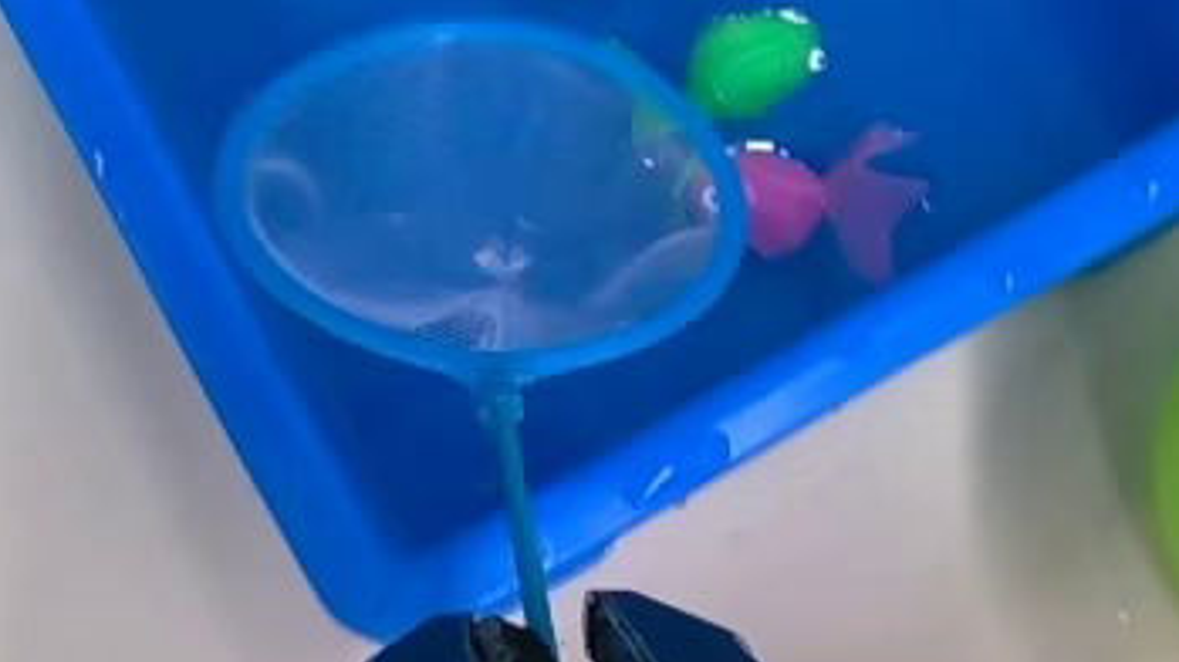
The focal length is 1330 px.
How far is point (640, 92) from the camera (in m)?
0.19
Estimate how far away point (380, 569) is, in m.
0.17
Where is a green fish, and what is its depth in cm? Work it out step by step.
Pixel: (751, 62)
Opposite edges: (758, 15), (758, 113)
Span in pixels = 113 - 15 = 98 px
Real span ≈ 1.7 cm
Distance = focal length · real span / span in pixels = 1330 · 1.7 / 98 = 23.1 cm
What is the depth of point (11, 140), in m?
0.25
